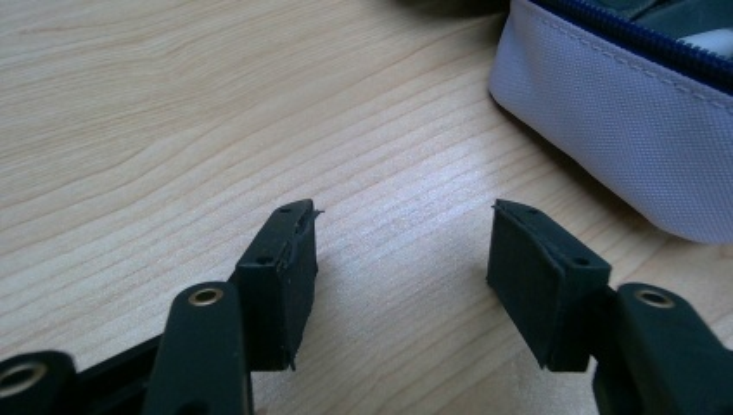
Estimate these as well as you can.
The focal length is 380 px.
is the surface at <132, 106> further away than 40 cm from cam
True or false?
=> False.
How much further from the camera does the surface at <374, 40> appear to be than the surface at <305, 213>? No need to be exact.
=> 8 cm.
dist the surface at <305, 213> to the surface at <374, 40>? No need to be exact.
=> 11 cm.
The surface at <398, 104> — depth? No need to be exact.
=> 15 cm.
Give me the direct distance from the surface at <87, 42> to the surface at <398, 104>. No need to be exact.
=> 14 cm.
